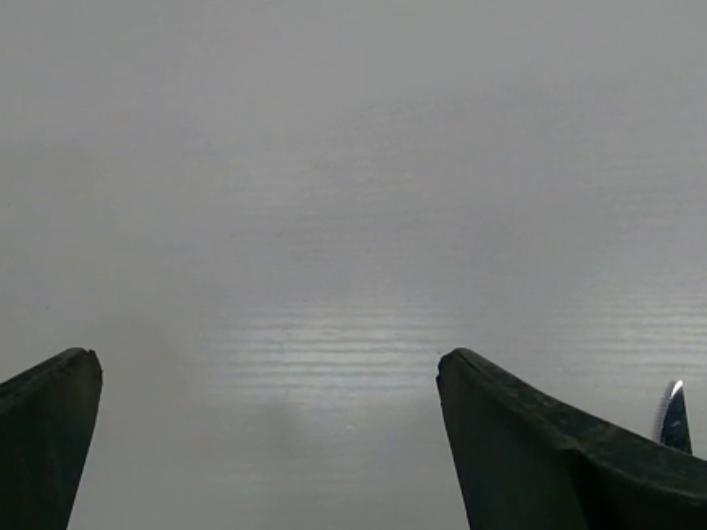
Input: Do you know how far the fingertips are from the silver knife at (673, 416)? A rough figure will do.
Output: about 17 centimeters
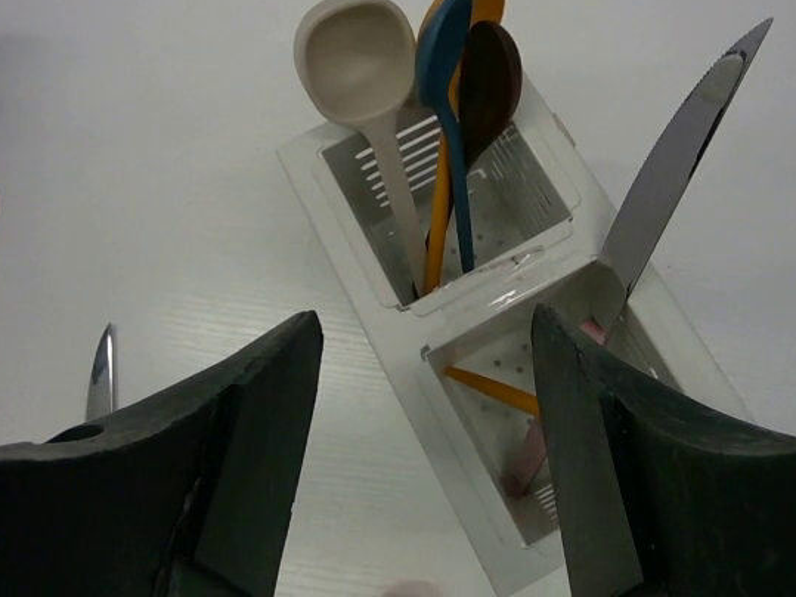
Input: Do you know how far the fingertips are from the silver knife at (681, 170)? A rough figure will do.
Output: about 9 centimeters
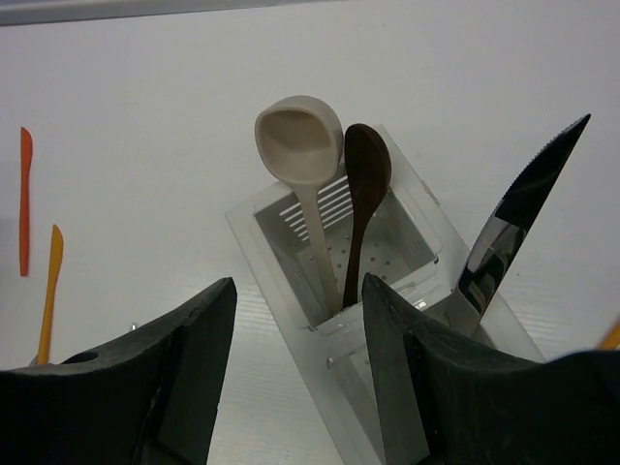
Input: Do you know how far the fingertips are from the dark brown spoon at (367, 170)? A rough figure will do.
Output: about 8 centimeters
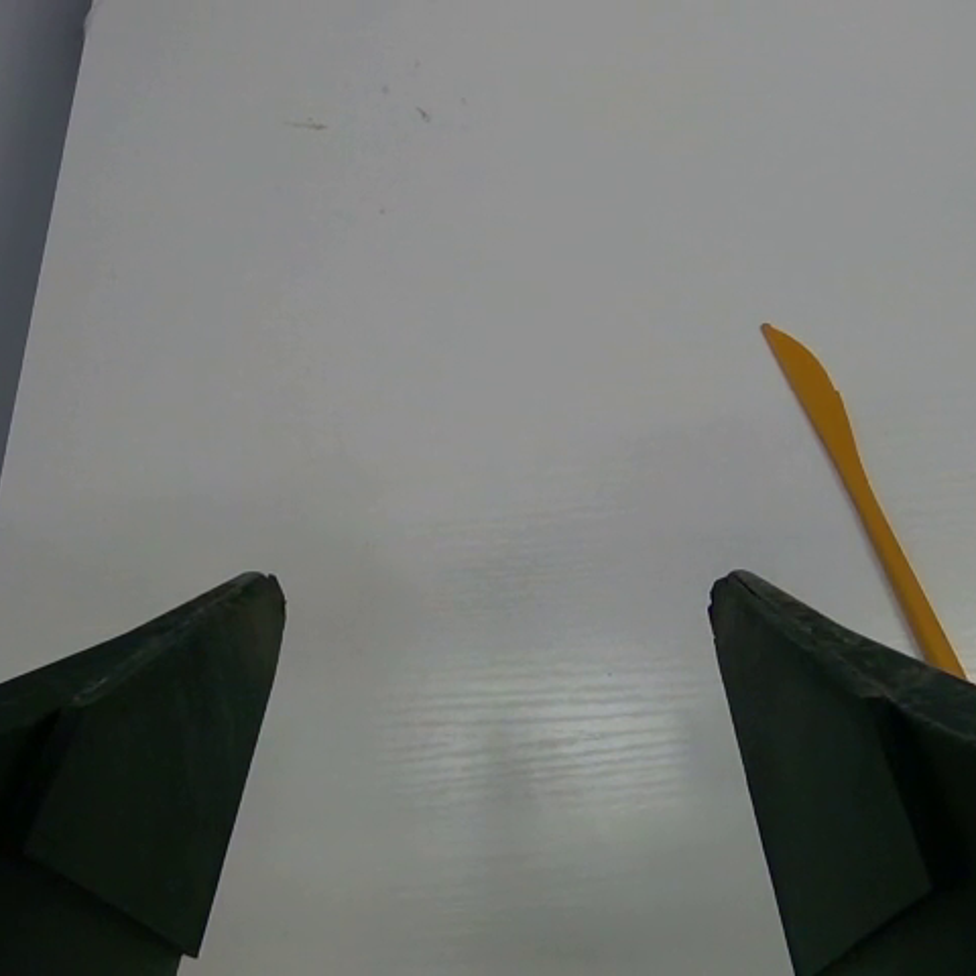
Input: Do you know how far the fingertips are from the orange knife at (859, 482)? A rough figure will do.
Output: about 17 centimeters
